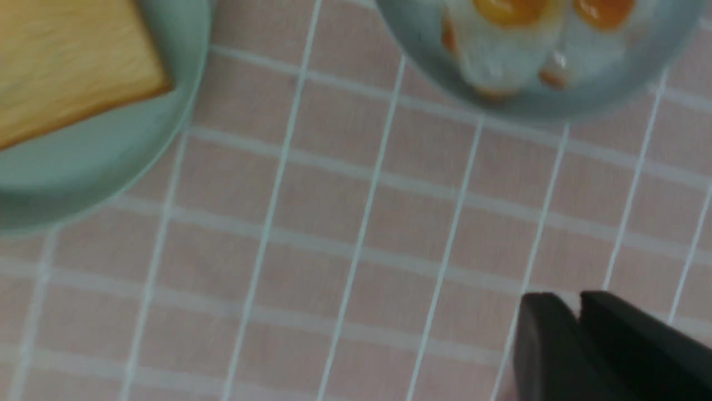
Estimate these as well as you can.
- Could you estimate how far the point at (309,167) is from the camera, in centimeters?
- Roughly 27.2cm
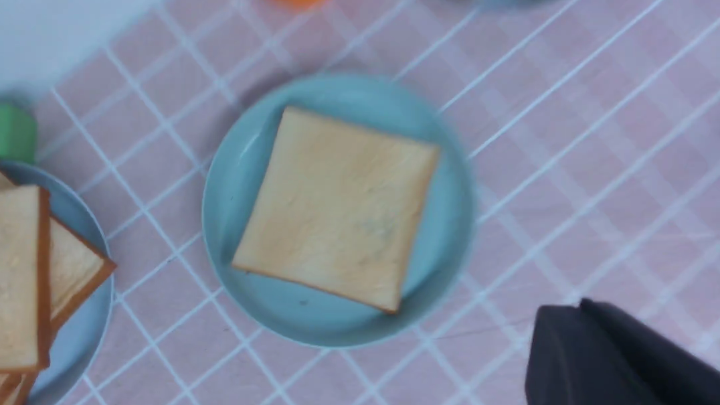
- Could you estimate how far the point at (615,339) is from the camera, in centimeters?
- Roughly 10.3cm
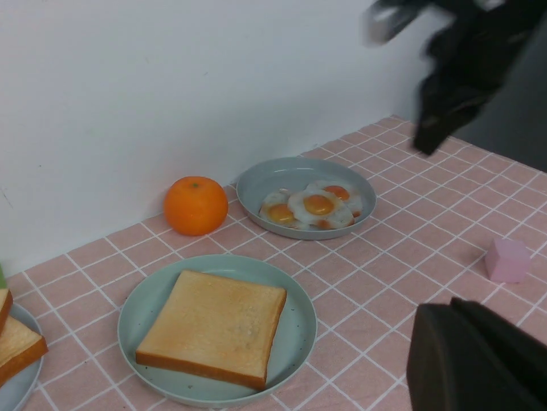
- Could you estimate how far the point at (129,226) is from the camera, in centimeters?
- Roughly 64.8cm
